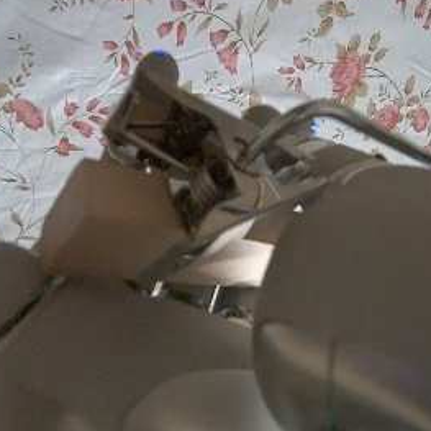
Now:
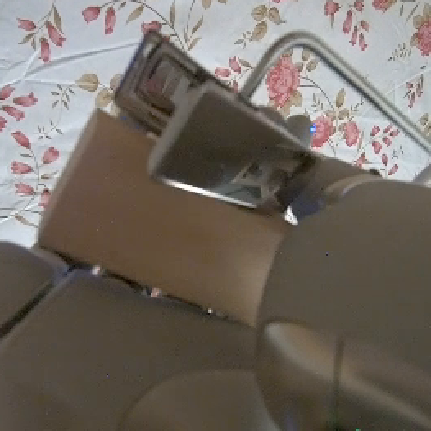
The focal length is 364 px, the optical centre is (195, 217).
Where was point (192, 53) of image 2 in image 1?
[255, 56]
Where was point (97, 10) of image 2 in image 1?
[170, 25]
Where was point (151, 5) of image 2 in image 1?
[219, 15]
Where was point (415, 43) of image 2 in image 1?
out of view
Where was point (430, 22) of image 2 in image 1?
out of view
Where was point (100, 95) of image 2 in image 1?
hidden
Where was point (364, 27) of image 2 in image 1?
out of view
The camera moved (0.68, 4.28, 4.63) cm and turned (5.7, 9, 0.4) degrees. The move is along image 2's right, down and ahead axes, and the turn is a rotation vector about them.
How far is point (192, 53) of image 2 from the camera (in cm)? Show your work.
Match in image 1: (255, 56)
Lens distortion: small, but non-square pixels can throw off triangulation
Depth by eye ≈ 46.8 cm
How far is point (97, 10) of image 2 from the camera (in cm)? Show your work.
Match in image 1: (170, 25)
Lens distortion: small, but non-square pixels can throw off triangulation
Depth by eye ≈ 41.2 cm
